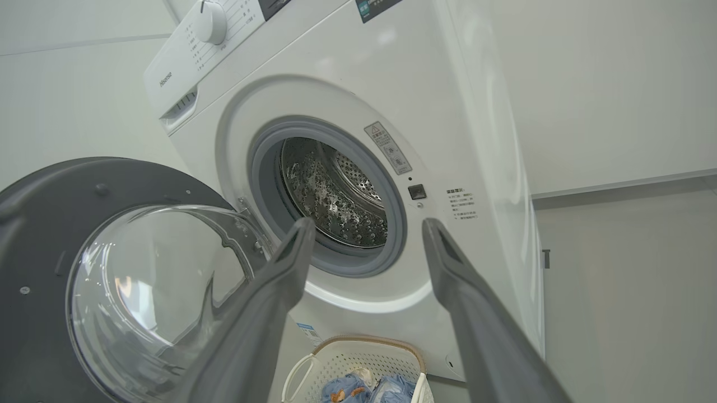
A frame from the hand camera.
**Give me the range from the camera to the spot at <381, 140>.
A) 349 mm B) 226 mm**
A

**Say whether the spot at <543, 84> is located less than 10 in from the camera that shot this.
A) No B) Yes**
A

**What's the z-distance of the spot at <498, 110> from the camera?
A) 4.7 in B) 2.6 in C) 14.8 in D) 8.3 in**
C

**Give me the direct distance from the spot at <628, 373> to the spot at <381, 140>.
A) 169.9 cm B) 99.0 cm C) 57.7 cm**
C

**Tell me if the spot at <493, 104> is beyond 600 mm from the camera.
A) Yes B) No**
B

